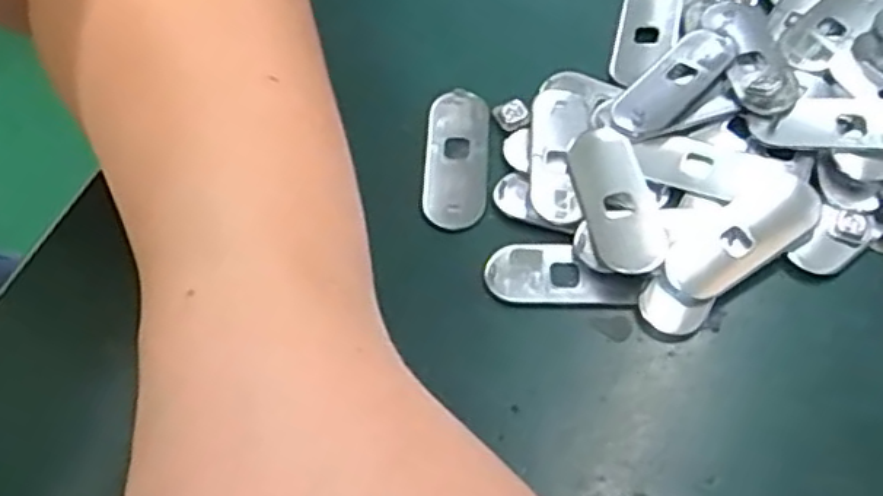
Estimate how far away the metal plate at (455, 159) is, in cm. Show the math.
Edge pixels: (460, 89), (452, 230)
Actual size ~ 4.4 cm
Size in the image = sqrt((460 - 452)**2 + (230 - 89)**2) = 141 px
Focal length ~ 820 px
Depth = focal length * actual size / size in the image = 820 * 4.4 / 141 = 25.6 cm
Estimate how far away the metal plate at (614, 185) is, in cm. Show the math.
Edge pixels: (595, 128), (640, 274)
Actual size ~ 4.4 cm
Size in the image = sqrt((640 - 595)**2 + (274 - 128)**2) = 153 px
Depth = focal length * actual size / size in the image = 820 * 4.4 / 153 = 23.6 cm
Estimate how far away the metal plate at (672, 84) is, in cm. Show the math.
Edge pixels: (622, 132), (725, 37)
Actual size ~ 4.4 cm
Size in the image = sqrt((725 - 622)**2 + (132 - 37)**2) = 140 px
Depth = focal length * actual size / size in the image = 820 * 4.4 / 140 = 25.8 cm
